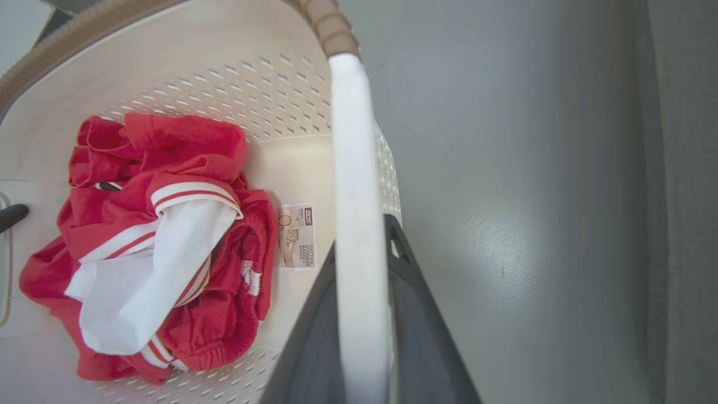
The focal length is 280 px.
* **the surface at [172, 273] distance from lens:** 154 millimeters
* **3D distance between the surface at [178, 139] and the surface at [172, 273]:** 92 millimeters
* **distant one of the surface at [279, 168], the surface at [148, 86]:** the surface at [279, 168]
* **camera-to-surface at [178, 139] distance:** 187 millimeters
